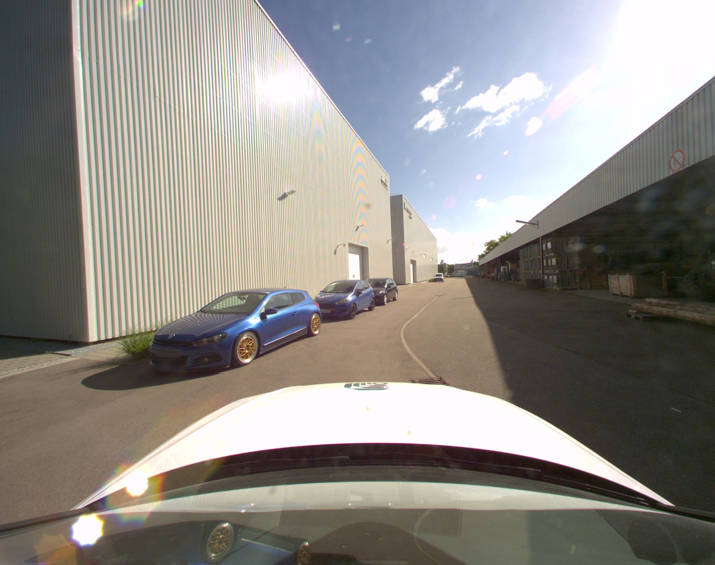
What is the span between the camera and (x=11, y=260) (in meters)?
7.91

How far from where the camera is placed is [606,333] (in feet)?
18.5

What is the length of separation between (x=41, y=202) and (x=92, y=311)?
341cm

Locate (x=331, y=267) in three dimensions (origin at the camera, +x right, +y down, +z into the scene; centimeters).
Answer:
(-218, -93, 1892)

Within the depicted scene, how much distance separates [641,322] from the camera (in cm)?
656

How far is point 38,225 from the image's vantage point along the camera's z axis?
7298 millimetres

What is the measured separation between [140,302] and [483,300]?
46.5ft

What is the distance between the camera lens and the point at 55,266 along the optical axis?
7.06 meters

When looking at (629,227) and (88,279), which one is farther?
(629,227)

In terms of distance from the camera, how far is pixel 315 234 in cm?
1699

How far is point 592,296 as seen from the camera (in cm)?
1233

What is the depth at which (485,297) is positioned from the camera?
15.7 metres

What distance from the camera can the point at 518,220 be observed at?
21014mm

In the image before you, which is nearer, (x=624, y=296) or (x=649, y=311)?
(x=649, y=311)

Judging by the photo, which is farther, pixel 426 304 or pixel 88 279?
pixel 426 304

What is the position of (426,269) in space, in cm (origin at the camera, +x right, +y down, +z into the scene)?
(1617, -279, 6777)

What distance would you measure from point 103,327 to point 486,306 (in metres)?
13.1

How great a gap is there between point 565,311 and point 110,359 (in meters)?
12.4

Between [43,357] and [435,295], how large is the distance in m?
20.1

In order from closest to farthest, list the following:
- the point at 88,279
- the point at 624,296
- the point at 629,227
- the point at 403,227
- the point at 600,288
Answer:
the point at 88,279 → the point at 624,296 → the point at 600,288 → the point at 629,227 → the point at 403,227

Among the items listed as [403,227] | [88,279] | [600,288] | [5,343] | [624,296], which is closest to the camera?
[88,279]

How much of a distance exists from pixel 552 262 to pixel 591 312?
11458 millimetres

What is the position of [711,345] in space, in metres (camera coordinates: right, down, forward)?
(5.79, 1.06, 4.43)
